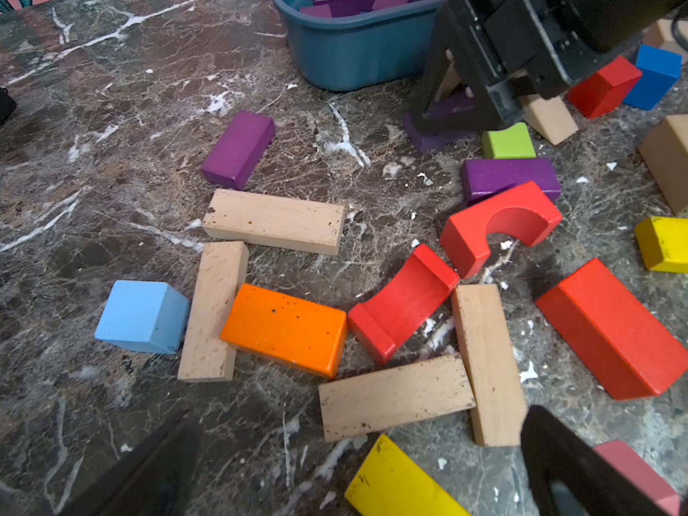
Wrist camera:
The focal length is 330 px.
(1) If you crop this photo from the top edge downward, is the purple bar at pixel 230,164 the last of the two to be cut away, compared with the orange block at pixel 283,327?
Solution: no
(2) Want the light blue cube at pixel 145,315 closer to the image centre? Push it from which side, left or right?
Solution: left
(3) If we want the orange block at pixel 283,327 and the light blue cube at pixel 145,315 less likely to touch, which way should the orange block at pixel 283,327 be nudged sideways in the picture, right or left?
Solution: right
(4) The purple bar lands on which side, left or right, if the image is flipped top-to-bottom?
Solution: left
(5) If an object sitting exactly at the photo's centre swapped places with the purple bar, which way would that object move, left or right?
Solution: left
